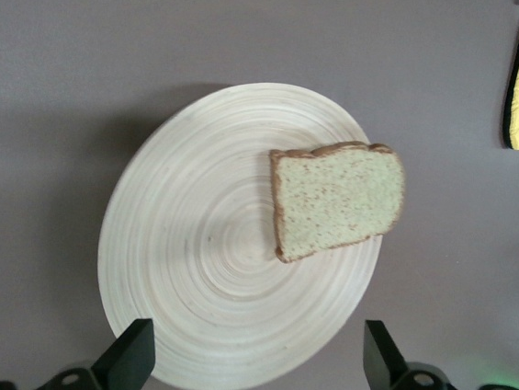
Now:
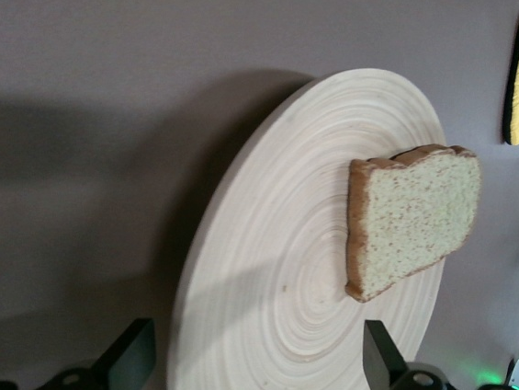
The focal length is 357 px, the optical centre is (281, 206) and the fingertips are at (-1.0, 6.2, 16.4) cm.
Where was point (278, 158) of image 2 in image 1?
[185, 144]
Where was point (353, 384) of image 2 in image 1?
[280, 329]
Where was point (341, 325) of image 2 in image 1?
[271, 280]
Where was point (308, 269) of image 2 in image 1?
[234, 229]
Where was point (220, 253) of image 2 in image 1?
[137, 202]
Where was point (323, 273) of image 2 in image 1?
[250, 235]
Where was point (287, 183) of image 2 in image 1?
[203, 162]
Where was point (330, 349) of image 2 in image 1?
[259, 297]
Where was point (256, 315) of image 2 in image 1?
[182, 253]
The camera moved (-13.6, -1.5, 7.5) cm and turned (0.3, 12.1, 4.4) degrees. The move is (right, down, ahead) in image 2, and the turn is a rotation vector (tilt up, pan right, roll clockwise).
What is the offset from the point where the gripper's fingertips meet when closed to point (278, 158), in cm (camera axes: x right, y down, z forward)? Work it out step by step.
In image 1: (185, 144)
Lens distortion: small
Corrected for the turn = (185, 144) rotated by (-0.3, -12.1, -4.4) degrees = (93, 152)
Shift in x = 93 - 278 = -185 px
Pixels from centre = 93 - 281 = -188 px
Depth = (focal length * move right - pixels from centre * move ahead) / shift = (357 * (-13.6) - (-188) * 7.5) / (-185) = (-4855.2 - (-1410)) / (-185) = -3445.2 / (-185) = 18.6 cm
Right of the camera = (x - centre x) * depth / focal length = (278 - 281) * 18.6 / 357 = -0.2 cm
Down from the camera = (y - centre y) * depth / focal length = (158 - 206) * 18.6 / 357 = -2.5 cm
From the fingertips = (right, down, depth) - fingertips = (-0.2, -2.5, 18.6) - (-1.0, 6.2, 16.4) = (0.8, -8.7, 2.2) cm
Between the fingers? no
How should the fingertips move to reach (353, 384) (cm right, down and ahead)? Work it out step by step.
In image 1: (280, 329)
Lens distortion: small
Corrected for the turn = (280, 329) rotated by (-0.3, -12.1, -4.4) degrees = (213, 336)
Shift in x = 213 - 353 = -140 px
Pixels from centre = 213 - 281 = -68 px
Depth = (focal length * move right - pixels from centre * move ahead) / shift = (357 * (-13.6) - (-68) * 7.5) / (-140) = (-4855.2 - (-510)) / (-140) = -4345.2 / (-140) = 31.0 cm
Right of the camera = (x - centre x) * depth / focal length = (353 - 281) * 31.0 / 357 = 6.3 cm
Down from the camera = (y - centre y) * depth / focal length = (384 - 206) * 31.0 / 357 = 15.5 cm
From the fingertips = (right, down, depth) - fingertips = (6.3, 15.5, 31.0) - (-1.0, 6.2, 16.4) = (7.3, 9.3, 14.6) cm
Between the fingers? no
